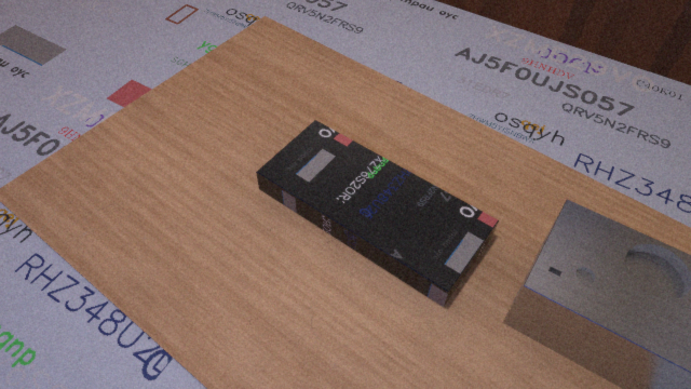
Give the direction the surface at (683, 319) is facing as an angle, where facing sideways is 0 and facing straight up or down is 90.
90 deg
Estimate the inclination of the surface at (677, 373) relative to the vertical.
1 deg
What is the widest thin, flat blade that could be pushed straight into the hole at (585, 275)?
1.4 centimeters
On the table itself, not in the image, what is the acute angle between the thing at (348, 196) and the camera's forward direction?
54 deg
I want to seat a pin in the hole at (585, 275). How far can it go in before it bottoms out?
0.4 centimeters
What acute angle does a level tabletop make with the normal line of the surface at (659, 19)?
0 deg
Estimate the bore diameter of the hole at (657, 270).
4.8 centimeters
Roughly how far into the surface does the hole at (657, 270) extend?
1.1 centimeters
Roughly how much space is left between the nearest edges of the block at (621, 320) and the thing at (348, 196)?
4.1 centimeters
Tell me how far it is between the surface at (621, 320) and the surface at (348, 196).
23.7 centimeters
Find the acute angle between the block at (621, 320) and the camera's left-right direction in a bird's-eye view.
33 deg
